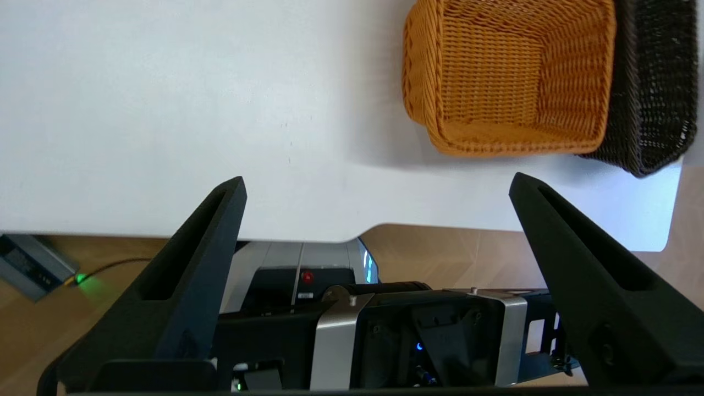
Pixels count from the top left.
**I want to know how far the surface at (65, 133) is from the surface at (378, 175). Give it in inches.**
11.1

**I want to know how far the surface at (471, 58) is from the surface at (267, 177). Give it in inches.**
11.6

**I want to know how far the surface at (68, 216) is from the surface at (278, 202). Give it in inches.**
6.6

